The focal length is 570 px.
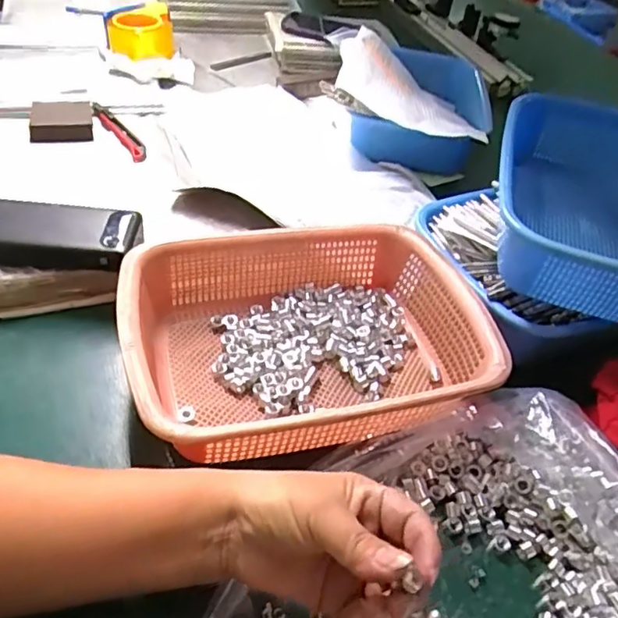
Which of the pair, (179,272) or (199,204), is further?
(199,204)

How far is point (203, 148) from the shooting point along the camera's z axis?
86.4cm

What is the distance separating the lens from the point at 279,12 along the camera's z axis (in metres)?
1.077

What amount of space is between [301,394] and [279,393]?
19mm

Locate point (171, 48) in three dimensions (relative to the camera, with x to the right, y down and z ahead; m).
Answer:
(-0.232, -0.438, 0.961)

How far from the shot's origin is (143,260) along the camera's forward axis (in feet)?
1.598

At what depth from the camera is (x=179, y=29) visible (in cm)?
104.9

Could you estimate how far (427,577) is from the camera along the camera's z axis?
0.952 feet

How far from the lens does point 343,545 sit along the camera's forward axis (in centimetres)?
30.3

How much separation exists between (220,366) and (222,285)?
88 mm

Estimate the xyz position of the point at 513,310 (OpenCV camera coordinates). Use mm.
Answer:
(182, 1, 510)

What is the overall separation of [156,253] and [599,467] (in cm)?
39.9

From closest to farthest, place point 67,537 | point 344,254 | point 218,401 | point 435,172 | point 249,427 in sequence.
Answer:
point 67,537
point 249,427
point 218,401
point 344,254
point 435,172

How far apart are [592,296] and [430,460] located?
19.3 centimetres

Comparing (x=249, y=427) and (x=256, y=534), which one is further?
(x=249, y=427)

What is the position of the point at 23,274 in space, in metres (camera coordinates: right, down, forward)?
(-0.256, -0.031, 0.511)

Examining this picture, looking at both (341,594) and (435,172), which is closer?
(341,594)

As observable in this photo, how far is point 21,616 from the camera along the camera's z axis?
33.1cm

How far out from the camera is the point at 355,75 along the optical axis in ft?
2.523

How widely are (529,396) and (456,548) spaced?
0.132 m

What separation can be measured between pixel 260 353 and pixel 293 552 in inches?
8.25

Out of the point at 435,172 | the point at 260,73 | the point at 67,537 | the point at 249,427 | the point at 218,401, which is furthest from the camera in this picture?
the point at 260,73

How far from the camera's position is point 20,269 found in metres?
0.510
